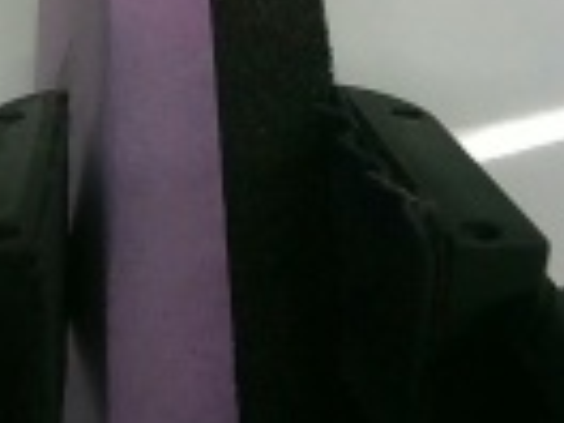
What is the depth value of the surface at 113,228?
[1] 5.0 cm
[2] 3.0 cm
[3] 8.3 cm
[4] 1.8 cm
[3]
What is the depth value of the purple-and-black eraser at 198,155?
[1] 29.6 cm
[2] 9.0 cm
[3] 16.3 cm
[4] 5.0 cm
[2]
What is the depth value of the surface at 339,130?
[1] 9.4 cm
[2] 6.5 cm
[1]
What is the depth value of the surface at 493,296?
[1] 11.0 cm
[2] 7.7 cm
[2]
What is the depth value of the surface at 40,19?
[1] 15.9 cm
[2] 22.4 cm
[1]
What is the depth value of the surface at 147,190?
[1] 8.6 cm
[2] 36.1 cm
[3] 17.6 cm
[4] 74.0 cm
[1]
